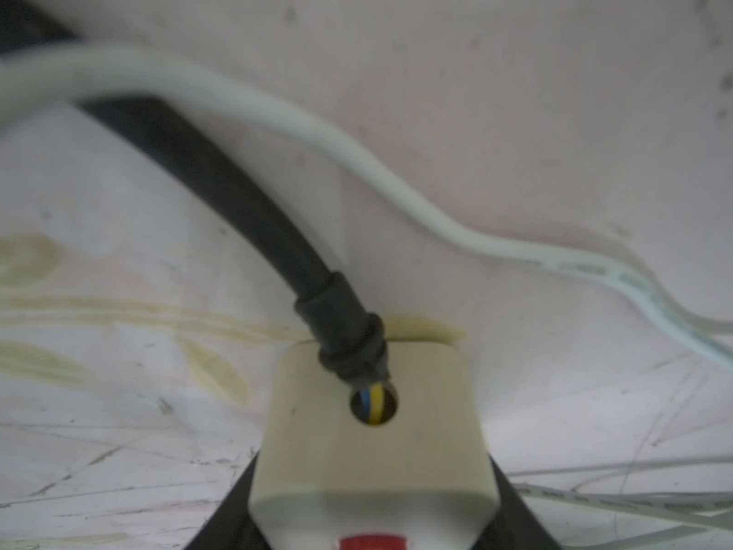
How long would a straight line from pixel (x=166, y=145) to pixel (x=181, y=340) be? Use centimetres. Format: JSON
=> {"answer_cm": 4.6}
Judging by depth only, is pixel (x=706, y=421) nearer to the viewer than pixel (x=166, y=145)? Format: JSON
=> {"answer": false}
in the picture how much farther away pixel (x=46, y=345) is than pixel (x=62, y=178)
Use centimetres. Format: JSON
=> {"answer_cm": 2.6}
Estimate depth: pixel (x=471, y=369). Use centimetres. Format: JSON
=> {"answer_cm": 8.3}
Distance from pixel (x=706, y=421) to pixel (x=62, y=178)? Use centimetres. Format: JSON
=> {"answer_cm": 17.8}
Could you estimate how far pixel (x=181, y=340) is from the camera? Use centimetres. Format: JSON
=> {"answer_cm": 7.2}
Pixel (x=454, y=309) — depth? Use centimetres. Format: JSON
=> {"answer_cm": 6.6}
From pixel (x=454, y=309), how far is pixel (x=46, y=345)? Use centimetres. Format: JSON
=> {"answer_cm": 9.3}
